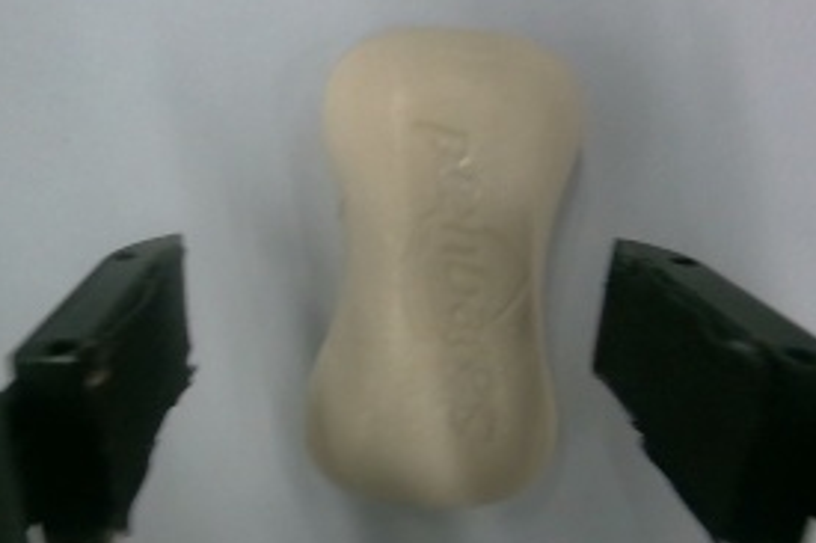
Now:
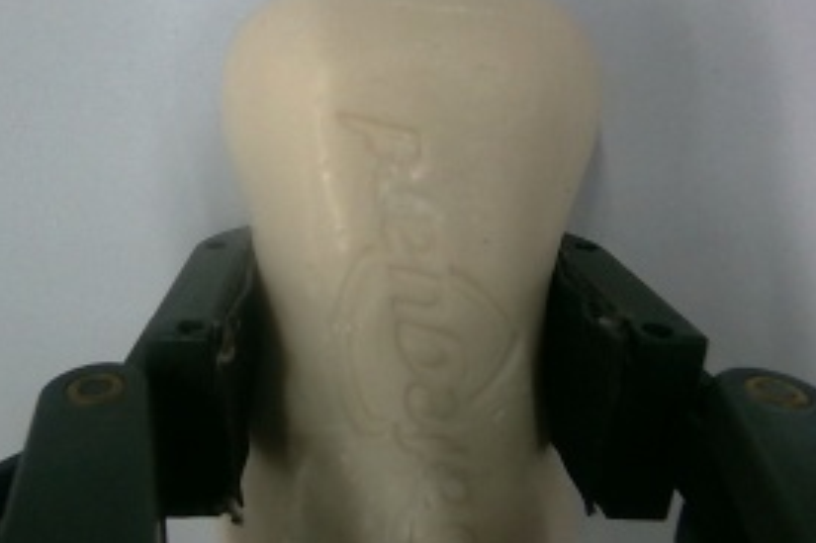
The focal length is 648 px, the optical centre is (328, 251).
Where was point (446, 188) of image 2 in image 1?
[475, 172]
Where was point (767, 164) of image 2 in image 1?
[694, 167]
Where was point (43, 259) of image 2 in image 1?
[159, 230]
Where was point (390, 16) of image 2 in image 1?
[437, 57]
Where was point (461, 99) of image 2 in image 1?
[485, 113]
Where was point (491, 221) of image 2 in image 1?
[504, 195]
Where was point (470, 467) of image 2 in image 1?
[490, 364]
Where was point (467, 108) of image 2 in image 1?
[489, 119]
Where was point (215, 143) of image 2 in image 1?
[293, 145]
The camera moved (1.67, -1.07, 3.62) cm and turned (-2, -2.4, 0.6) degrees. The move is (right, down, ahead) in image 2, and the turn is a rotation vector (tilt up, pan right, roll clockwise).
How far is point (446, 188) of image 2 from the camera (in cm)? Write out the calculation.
Match in image 1: (475, 172)
Lens distortion: small
Corrected for the turn = (475, 172) rotated by (2, 2.4, -0.6) degrees = (504, 146)
Shift in x = 504 − 446 = 58 px
Pixels from centre = 504 − 328 = 176 px
Depth = (focal length × move right − pixels from centre × move ahead) ÷ shift = (648 × 1.67 − 176 × 3.62) ÷ 58 = (1082.16 − 637.12) ÷ 58 = 445.04 ÷ 58 = 7.7 cm
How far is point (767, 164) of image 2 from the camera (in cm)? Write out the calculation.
Match in image 1: (694, 167)
Lens distortion: small
Corrected for the turn = (694, 167) rotated by (2, 2.4, -0.6) degrees = (732, 137)
Shift in x = 732 − 767 = -35 px
Pixels from centre = 732 − 328 = 404 px
Depth = (focal length × move right − pixels from centre × move ahead) ÷ shift = (648 × 1.67 − 404 × 3.62) ÷ (-35) = (1082.16 − 1462.48) ÷ (-35) = -380.32 ÷ (-35) = 10.9 cm
